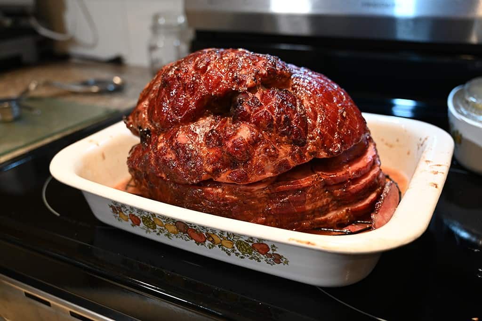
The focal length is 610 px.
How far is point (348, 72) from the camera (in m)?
0.868
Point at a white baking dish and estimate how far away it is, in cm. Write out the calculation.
Position in the image: (281, 243)
Opposite edges: (53, 174), (432, 209)
Size in pixels = √((432 - 53)² + (209 - 174)²) = 381 px
Actual size ≈ 32.4 cm
Depth = focal length · actual size / size in pixels = 610 · 32.4 / 381 = 51.9 cm
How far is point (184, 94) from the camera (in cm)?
55.1
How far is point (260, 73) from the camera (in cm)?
53.7
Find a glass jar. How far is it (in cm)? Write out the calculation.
Position in the image: (167, 39)
Opposite edges: (155, 74), (176, 12)
Size in pixels = √((176 - 155)² + (74 - 12)²) = 65 px
Actual size ≈ 11.8 cm
Depth = focal length · actual size / size in pixels = 610 · 11.8 / 65 = 110.7 cm
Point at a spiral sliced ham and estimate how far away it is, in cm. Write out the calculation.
Position in the image: (257, 143)
Opposite edges: (133, 111), (397, 199)
Size in pixels = √((397 - 133)² + (199 - 111)²) = 278 px
Actual size ≈ 25.1 cm
Depth = focal length · actual size / size in pixels = 610 · 25.1 / 278 = 55.1 cm
